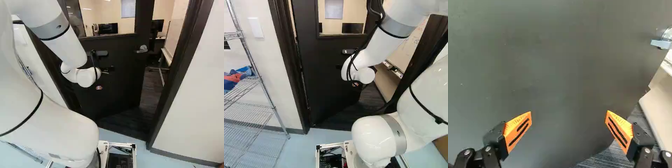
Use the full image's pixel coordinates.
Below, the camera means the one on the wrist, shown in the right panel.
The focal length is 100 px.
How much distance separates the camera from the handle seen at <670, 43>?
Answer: 28.9 cm
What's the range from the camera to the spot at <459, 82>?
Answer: 21.9 cm
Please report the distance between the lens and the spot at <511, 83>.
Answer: 25.7 cm
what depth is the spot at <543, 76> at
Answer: 27.6 cm
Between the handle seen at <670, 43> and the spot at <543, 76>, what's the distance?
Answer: 39.7 cm
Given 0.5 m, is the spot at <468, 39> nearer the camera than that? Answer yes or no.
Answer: yes
